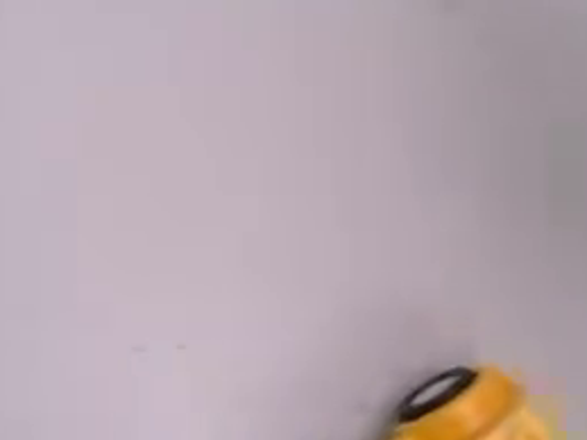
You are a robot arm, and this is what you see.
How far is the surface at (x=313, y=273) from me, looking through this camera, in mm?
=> 295 mm
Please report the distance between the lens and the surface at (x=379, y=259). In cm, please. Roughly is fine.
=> 31 cm
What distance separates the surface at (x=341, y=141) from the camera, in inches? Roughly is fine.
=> 12 in
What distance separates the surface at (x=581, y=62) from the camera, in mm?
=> 369 mm
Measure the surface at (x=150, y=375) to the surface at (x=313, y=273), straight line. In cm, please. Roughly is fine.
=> 6 cm
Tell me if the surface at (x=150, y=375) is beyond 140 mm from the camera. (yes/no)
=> yes
